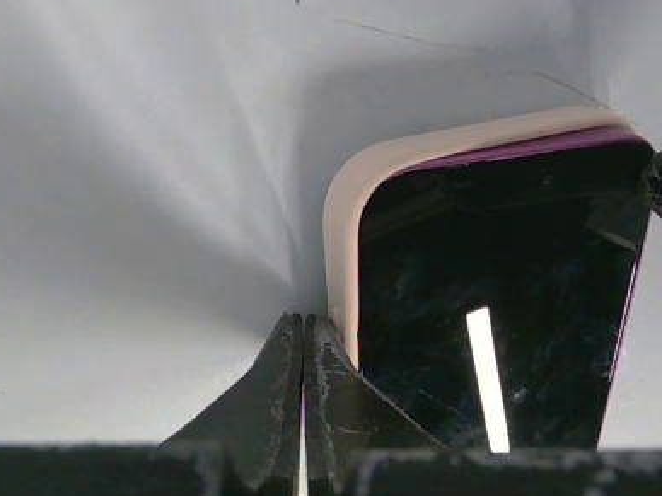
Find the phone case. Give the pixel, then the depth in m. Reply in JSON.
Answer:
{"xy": [342, 229], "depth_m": 0.135}

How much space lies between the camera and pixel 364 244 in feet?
0.444

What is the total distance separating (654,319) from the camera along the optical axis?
0.194 m

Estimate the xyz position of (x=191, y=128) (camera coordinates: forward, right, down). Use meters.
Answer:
(0.124, -0.026, -0.023)

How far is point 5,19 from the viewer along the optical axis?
0.348 ft

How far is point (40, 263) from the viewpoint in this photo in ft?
0.409

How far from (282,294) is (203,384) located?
0.027 m

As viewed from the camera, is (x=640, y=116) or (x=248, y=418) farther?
(x=640, y=116)

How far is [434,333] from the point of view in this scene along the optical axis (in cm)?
14.9

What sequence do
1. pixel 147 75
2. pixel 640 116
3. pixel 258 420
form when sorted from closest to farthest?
pixel 258 420 → pixel 147 75 → pixel 640 116

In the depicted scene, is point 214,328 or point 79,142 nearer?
point 79,142

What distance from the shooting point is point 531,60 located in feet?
0.472

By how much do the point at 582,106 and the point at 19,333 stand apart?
0.131 m

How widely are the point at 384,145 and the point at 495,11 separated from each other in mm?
35

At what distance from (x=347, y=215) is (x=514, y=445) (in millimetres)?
82

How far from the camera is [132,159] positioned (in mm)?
122

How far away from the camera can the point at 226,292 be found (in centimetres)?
14.1

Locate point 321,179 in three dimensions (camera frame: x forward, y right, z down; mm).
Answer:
(138, -2, -14)
